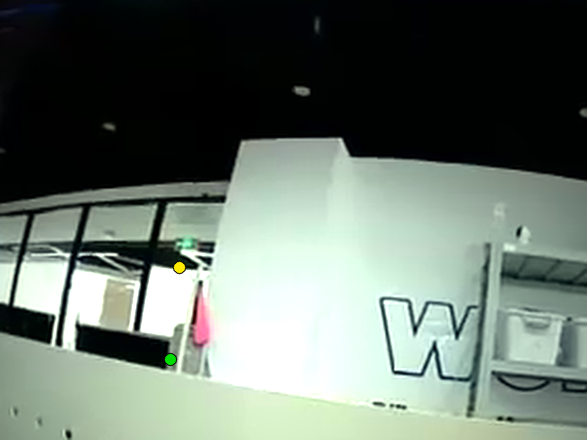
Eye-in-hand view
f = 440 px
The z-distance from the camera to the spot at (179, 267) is 3.71 m.
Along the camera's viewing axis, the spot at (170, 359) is 2.56 m out.
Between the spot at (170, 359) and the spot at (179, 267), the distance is 1.25 m.
